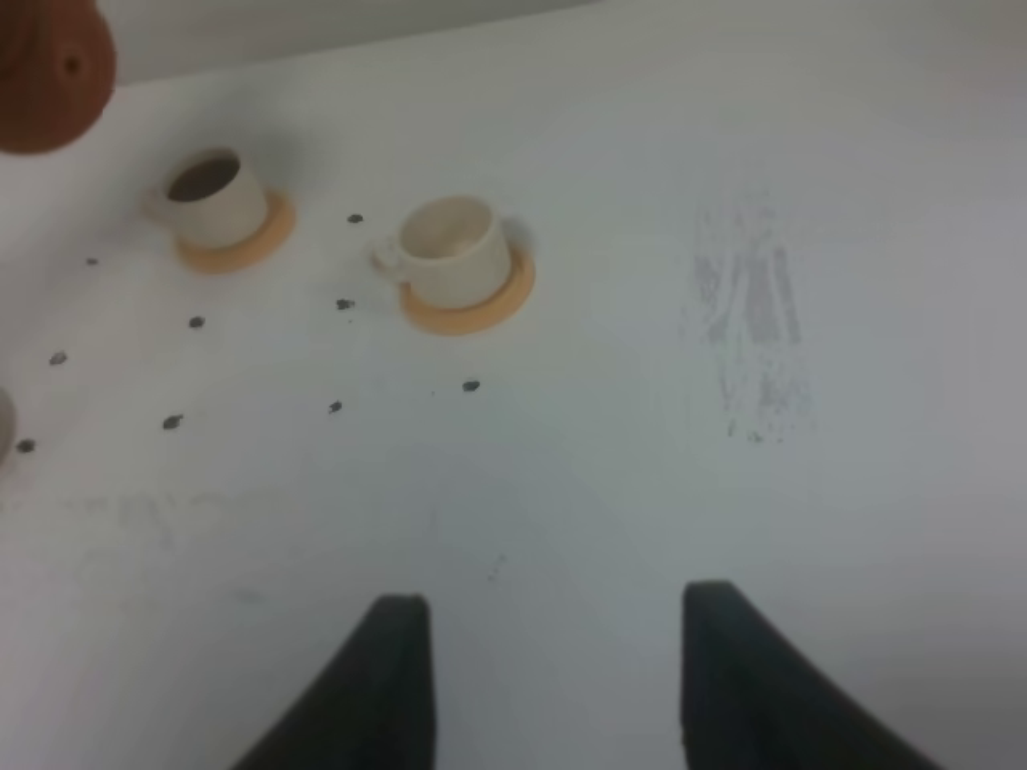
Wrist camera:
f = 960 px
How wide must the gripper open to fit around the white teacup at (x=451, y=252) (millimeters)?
Roughly 58 millimeters.
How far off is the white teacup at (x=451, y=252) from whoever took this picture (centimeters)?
Estimated at 52.1 centimeters.
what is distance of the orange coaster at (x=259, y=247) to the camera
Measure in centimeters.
Around 57.7 centimeters.
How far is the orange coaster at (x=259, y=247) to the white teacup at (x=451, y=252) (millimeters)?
About 131 millimeters apart.
